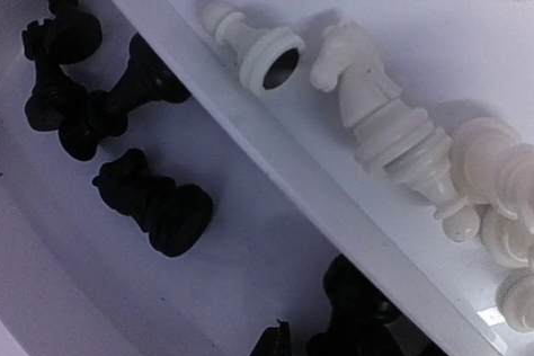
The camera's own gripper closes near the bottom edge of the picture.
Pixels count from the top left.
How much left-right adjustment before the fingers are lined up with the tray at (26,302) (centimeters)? 8.0cm to the left to line up with the tray at (26,302).
